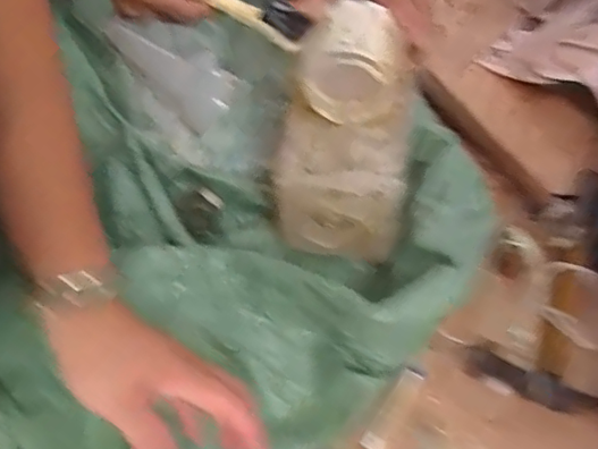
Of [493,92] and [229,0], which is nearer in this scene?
[229,0]

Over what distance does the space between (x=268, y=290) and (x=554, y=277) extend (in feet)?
0.852

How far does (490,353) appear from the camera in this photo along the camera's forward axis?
552mm

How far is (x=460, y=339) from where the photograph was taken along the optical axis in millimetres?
558

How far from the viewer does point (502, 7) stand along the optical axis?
762 millimetres

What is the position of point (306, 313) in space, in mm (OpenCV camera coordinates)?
(6, 71, 519)

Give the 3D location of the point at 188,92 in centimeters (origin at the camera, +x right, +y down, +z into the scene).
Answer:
(-11.2, -13.5, 63.8)

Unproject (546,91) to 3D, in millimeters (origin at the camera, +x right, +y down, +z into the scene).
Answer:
(263, -143, 664)

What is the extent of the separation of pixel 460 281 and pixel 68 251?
0.282 metres

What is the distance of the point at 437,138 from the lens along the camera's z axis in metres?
0.595

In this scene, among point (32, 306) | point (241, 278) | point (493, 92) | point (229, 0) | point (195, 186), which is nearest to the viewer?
point (32, 306)

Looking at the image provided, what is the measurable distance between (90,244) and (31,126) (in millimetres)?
81

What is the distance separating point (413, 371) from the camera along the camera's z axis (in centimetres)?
54.6

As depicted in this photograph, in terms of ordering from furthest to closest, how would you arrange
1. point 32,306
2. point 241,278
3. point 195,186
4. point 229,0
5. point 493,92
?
point 493,92
point 195,186
point 241,278
point 229,0
point 32,306

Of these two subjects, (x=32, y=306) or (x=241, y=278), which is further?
(x=241, y=278)

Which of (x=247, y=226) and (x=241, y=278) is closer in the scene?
(x=241, y=278)

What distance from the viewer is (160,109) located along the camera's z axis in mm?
655

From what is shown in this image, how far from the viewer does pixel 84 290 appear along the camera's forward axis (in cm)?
39.5

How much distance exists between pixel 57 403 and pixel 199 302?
0.413 feet

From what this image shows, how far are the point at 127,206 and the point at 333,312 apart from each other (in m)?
0.214

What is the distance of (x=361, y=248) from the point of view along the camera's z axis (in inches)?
22.21

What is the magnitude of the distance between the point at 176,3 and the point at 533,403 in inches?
16.82

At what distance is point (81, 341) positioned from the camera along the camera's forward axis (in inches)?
15.54
